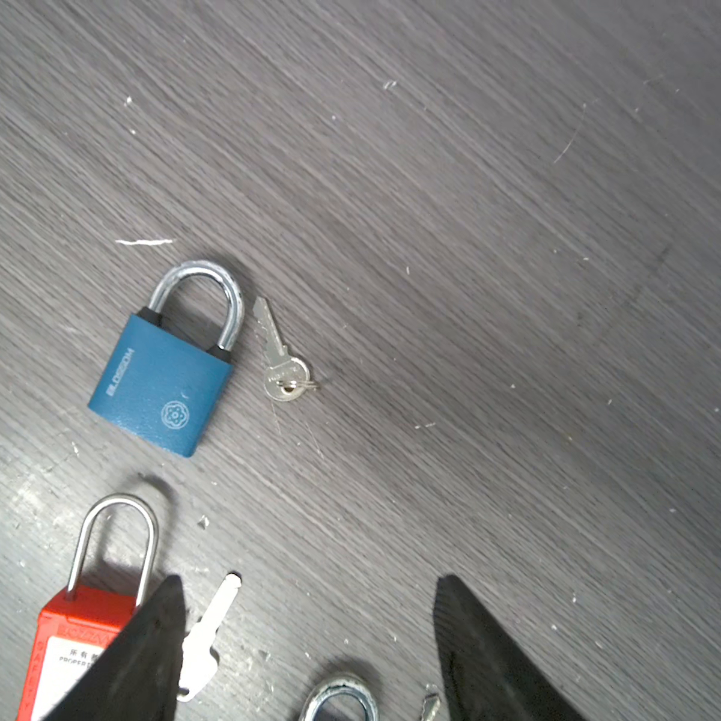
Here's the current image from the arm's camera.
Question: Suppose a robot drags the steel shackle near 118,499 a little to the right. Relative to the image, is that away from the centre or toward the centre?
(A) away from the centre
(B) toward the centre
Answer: B

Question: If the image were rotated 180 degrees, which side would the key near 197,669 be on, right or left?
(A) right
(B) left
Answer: A

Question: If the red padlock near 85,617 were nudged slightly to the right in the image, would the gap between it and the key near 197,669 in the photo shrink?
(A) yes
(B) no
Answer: A

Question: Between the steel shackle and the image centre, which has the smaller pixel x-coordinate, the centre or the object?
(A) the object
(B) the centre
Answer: A

